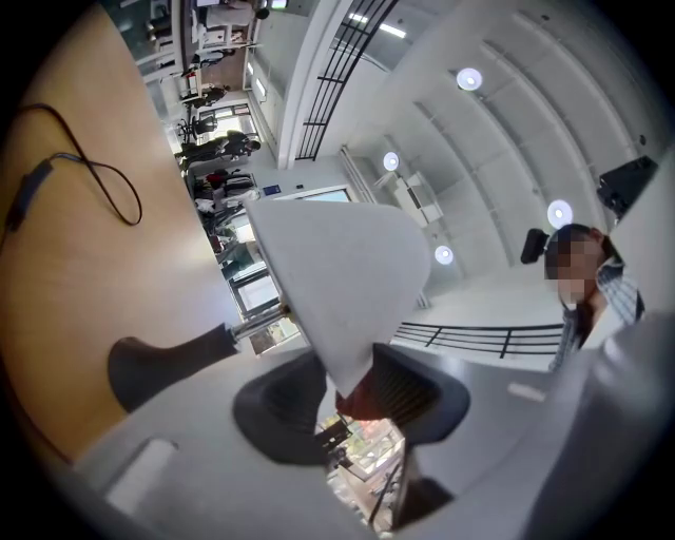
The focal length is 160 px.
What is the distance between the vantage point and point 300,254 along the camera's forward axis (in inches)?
3.64

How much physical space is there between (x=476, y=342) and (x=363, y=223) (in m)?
3.19

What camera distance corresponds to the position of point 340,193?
4.75 meters

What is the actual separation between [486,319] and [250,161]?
21.872ft

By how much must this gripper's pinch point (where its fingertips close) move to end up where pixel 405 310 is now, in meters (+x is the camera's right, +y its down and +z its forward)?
(0.041, -0.020, 0.008)

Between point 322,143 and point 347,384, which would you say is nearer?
point 347,384

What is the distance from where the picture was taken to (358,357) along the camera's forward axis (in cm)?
9.3

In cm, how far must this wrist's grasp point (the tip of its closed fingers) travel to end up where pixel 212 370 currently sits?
33.0

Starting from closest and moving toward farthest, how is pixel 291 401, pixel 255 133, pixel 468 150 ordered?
pixel 291 401, pixel 468 150, pixel 255 133

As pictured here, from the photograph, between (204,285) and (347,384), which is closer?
(347,384)

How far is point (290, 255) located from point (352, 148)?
5.74 m

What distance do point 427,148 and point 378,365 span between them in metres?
5.01

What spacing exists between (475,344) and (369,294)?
10.700 feet

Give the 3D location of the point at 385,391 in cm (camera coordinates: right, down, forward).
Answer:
(2.5, 7.3, 7.8)

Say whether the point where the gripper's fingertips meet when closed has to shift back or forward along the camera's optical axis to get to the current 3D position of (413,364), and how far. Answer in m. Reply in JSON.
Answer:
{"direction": "back", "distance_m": 0.047}

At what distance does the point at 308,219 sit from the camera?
0.10 meters

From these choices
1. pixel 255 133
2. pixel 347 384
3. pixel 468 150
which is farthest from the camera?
pixel 255 133

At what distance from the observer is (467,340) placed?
2.29m

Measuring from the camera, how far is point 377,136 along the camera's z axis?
4.02 metres

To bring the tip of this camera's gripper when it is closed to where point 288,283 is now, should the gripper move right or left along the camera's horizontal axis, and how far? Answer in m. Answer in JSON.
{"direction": "left", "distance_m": 0.038}

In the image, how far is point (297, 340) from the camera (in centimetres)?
330.6

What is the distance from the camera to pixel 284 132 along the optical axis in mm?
2833

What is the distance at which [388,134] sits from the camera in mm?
3846

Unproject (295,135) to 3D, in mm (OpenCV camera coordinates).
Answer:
(-1126, -3192, 3038)

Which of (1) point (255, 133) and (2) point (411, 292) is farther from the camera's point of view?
(1) point (255, 133)

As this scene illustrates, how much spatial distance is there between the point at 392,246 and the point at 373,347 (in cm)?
7.9

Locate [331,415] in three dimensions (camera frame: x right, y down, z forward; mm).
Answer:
(-260, 3362, 2865)
